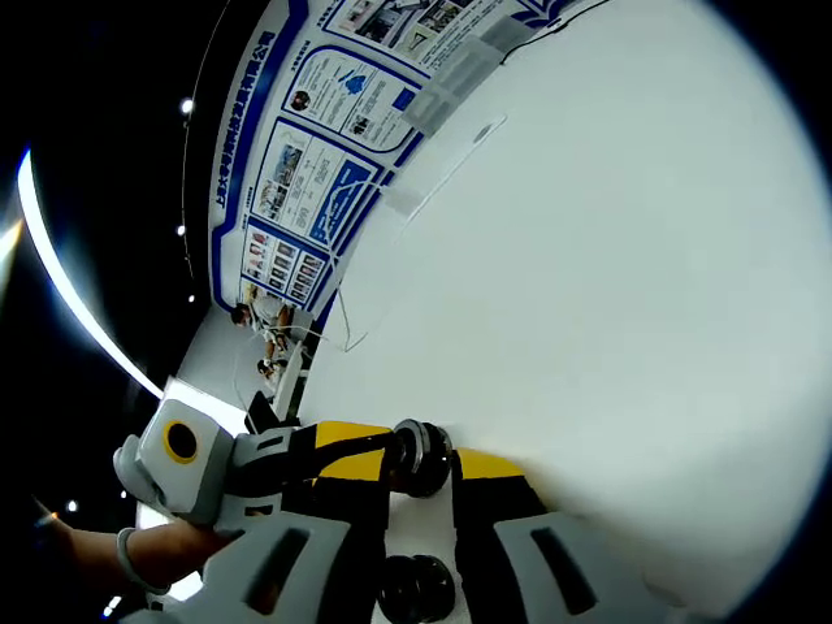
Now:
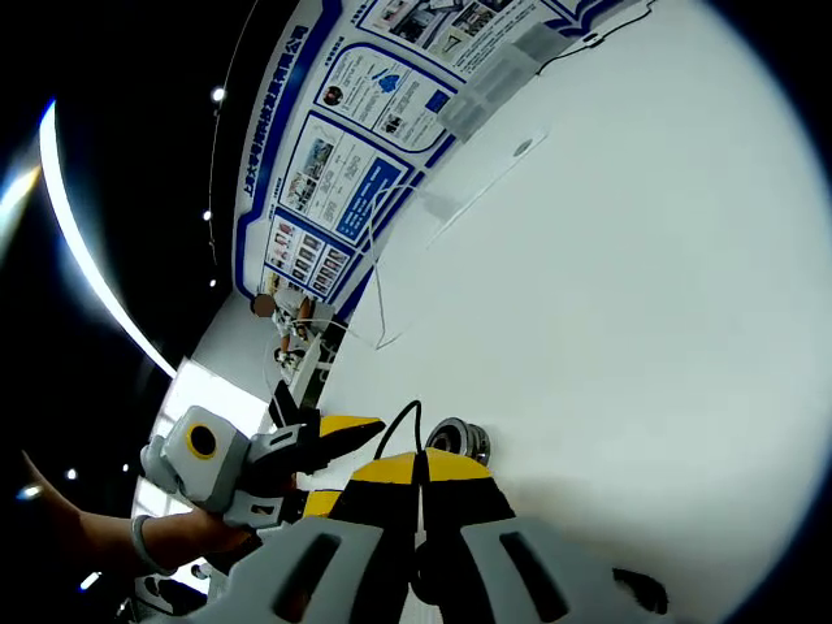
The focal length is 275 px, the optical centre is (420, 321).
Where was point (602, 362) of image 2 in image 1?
[570, 345]
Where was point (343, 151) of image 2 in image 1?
[312, 156]
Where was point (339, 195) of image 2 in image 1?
[311, 200]
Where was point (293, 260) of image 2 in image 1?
[269, 269]
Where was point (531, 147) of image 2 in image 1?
[490, 132]
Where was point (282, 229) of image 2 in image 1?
[256, 239]
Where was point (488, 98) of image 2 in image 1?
[455, 93]
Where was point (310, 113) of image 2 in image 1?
[277, 120]
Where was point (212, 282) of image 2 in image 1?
[191, 298]
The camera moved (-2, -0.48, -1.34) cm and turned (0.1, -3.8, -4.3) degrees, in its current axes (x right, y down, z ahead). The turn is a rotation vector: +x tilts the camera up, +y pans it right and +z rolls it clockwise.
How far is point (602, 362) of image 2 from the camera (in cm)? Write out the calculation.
Match in image 1: (570, 345)
Lens distortion: too large to triangulate
Estimated depth ≈ 11.0 cm
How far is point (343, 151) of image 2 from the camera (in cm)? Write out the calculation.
Match in image 1: (312, 156)
Lens distortion: too large to triangulate
Estimated depth ≈ 193.2 cm
